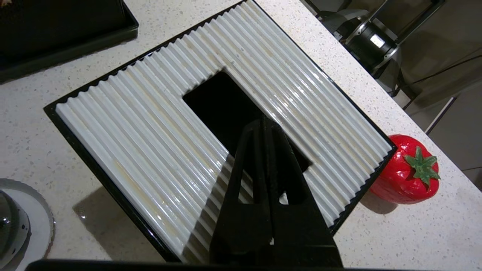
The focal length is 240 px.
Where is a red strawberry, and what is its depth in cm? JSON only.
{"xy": [406, 174], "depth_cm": 24.6}
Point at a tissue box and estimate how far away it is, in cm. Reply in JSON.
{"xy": [157, 142], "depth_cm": 11.2}
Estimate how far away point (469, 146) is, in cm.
62.7
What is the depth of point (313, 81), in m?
0.141
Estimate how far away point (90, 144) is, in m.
0.104
